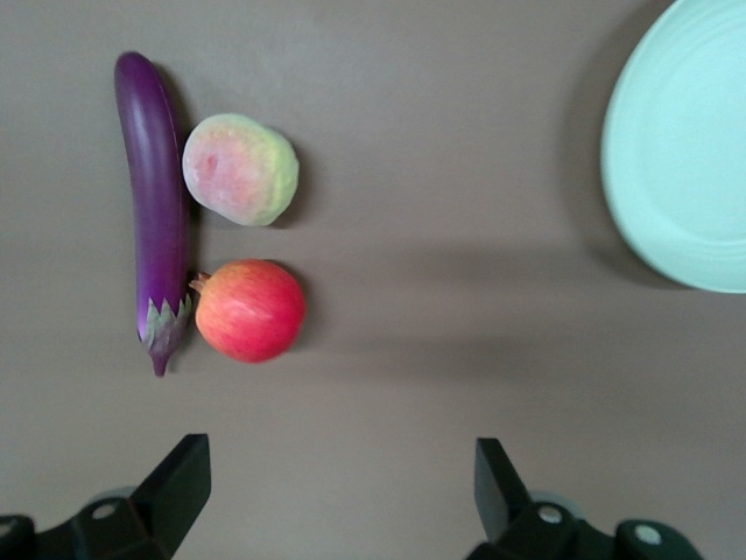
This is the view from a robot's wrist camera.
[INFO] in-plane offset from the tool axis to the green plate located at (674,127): 22.9 cm right, 15.2 cm up
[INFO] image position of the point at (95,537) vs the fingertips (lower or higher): lower
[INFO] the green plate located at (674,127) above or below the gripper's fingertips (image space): above
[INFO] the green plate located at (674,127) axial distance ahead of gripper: 17.7 cm
